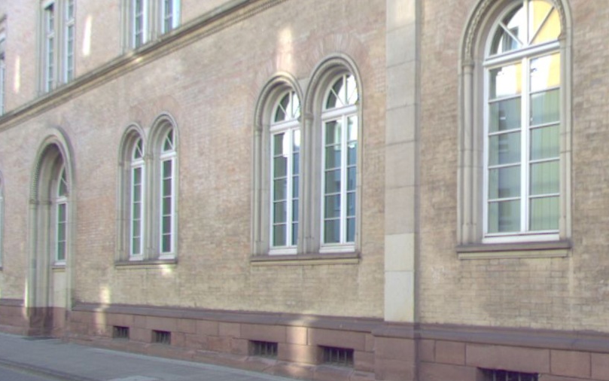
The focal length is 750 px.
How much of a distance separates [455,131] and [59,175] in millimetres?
15087

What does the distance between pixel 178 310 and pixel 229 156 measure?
3.07 metres

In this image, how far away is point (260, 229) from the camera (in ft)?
40.7

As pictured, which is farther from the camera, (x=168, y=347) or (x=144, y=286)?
(x=144, y=286)

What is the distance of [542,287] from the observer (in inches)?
286

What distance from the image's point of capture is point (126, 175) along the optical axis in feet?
55.5

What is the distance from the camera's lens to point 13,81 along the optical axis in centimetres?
2330

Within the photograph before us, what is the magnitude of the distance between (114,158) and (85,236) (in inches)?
87.0

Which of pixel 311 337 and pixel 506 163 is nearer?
pixel 506 163

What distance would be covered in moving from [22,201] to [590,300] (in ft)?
60.2

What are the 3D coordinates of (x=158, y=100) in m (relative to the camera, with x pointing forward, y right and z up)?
(15.64, -2.72, 1.66)

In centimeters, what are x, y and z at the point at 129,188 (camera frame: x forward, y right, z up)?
(1694, -355, 0)

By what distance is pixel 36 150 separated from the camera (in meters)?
21.1

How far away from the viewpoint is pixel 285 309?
11510 mm

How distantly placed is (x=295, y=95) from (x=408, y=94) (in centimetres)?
367

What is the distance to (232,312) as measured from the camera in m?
12.7

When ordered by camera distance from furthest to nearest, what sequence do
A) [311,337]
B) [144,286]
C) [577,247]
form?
[144,286] > [311,337] > [577,247]

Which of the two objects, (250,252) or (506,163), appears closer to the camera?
(506,163)

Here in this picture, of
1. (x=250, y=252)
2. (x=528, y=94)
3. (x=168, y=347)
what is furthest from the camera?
(x=168, y=347)

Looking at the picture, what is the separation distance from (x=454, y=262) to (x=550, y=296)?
4.55 ft

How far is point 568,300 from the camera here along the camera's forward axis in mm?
6959

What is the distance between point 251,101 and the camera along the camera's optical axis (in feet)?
42.0

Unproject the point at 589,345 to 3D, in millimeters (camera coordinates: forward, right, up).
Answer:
(6580, 2631, -1400)
